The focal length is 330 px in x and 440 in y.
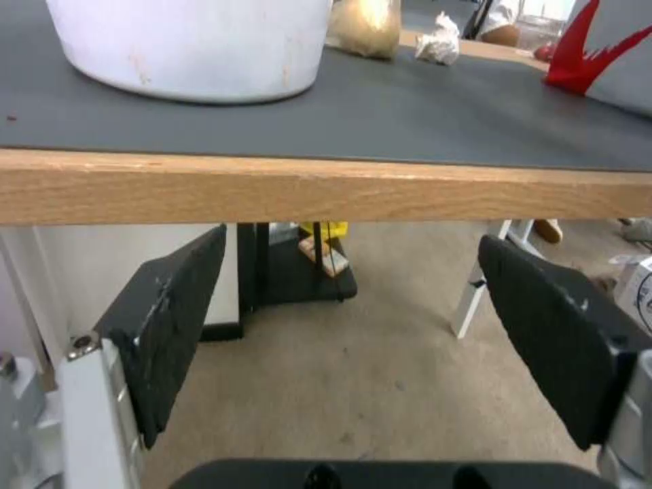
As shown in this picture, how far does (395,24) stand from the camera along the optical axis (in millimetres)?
395

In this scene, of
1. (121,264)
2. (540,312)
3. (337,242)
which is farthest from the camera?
(337,242)

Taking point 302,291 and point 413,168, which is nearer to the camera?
point 413,168

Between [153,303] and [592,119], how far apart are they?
0.43 metres

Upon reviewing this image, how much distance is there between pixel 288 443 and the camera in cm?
88.1

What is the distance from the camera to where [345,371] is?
106.1cm

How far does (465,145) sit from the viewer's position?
223 millimetres

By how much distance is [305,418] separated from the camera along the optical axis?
3.056 feet

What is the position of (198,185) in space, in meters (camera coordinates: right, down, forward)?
(-0.058, -0.021, 0.152)

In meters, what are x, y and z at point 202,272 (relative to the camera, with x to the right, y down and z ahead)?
(-0.039, 0.006, 0.105)

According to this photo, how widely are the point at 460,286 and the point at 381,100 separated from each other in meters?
1.33

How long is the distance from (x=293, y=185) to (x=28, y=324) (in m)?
1.01

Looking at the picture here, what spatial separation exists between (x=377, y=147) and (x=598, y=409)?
0.473 feet

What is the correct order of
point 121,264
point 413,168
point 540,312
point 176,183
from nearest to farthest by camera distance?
point 540,312, point 176,183, point 413,168, point 121,264

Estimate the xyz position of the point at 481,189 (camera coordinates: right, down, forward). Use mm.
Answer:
(93, -25, 194)

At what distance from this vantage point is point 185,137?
167 millimetres

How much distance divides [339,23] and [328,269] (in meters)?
0.95

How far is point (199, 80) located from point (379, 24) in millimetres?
261

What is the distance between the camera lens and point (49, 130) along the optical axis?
152 mm

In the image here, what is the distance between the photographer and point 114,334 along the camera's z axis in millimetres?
75

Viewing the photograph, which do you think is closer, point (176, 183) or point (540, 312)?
point (540, 312)

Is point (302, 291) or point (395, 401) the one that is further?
point (302, 291)

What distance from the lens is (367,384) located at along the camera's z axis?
1034mm
